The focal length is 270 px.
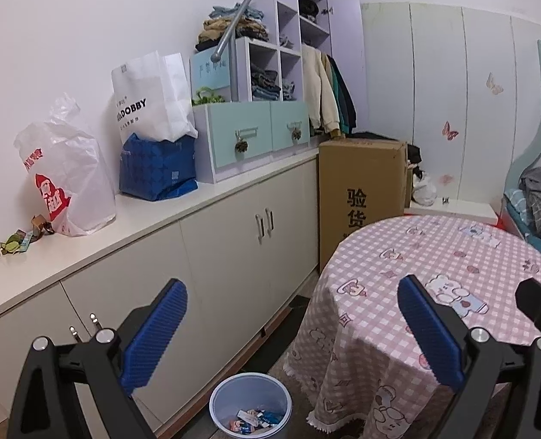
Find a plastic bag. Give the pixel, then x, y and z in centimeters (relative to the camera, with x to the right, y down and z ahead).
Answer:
(65,177), at (-58.8, -11.0, 58.1)

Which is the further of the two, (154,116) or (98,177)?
(154,116)

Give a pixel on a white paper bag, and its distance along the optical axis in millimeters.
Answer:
[151,99], 738 millimeters

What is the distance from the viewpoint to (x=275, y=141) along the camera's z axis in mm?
1211

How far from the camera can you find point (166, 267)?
27.58 inches

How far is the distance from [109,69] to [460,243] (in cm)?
134.4

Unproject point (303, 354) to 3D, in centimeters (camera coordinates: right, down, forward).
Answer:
(7.8, 34.9, 61.7)

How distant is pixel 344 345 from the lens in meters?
0.38

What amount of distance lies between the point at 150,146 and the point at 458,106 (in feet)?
6.10

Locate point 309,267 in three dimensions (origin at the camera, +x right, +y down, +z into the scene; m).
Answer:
(0.231, 0.289, 1.554)

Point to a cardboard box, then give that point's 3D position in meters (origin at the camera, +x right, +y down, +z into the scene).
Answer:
(358, 194), at (0.450, -0.129, 1.307)

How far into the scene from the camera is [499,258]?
43.7 cm

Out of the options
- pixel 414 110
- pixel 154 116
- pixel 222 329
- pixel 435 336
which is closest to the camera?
pixel 435 336

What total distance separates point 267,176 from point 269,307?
61.7 centimetres

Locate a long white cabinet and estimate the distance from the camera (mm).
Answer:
(220,245), 879 mm

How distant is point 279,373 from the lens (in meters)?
1.01

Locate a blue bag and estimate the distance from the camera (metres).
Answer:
(160,168), 0.804 metres

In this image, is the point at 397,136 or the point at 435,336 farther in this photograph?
the point at 397,136

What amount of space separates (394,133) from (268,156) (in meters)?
1.08

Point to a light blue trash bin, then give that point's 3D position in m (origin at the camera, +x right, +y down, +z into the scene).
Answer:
[251, 413], at (-0.085, 0.723, 0.793)

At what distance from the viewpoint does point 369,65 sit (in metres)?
1.59

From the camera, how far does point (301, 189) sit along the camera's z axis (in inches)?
51.15

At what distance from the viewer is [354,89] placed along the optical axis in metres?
1.66
